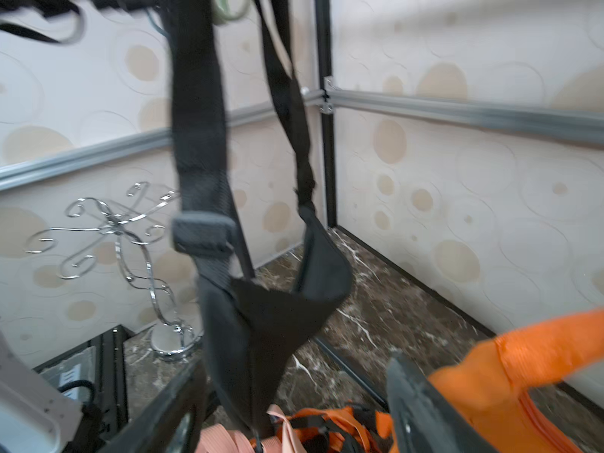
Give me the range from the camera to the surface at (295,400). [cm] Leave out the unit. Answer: 50.0
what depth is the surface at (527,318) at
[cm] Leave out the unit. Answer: 52.6
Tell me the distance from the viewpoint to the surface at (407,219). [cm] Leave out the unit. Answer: 69.0
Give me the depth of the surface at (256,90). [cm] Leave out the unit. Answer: 63.8
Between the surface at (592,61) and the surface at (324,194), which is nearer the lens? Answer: surface at (592,61)
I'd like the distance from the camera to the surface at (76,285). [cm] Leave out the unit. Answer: 58.0
